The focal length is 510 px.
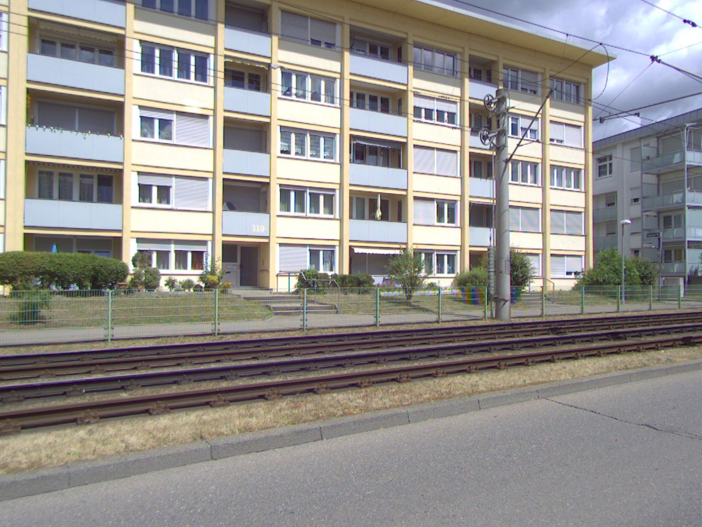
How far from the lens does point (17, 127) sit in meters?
17.8

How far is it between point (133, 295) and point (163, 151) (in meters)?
6.66

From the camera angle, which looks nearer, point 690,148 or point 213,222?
point 213,222

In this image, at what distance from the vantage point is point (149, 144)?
20.4 meters

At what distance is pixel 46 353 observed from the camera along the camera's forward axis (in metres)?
8.99

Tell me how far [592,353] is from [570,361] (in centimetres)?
144

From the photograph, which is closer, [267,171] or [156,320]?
[156,320]

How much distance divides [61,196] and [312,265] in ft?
37.0

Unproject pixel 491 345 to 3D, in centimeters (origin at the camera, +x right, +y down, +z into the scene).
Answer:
(300, 169, 1123)

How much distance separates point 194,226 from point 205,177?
214 cm

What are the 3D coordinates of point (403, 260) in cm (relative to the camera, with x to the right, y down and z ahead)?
(209, -13, 2101)

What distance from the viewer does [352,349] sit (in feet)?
34.6

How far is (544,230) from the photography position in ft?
103

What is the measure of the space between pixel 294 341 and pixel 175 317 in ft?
15.2

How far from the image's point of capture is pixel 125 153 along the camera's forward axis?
64.6ft

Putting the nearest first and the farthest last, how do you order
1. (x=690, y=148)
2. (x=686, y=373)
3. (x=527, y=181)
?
(x=686, y=373), (x=527, y=181), (x=690, y=148)

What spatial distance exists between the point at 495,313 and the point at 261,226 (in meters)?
10.6

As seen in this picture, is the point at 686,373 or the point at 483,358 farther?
the point at 483,358

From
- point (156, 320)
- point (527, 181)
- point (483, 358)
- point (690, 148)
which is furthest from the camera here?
point (690, 148)

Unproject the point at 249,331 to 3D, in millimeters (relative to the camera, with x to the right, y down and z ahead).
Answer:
(-2579, 1651, 12612)

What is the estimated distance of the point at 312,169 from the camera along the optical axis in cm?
2411

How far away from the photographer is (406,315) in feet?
54.9

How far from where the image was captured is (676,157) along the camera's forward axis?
4166 centimetres
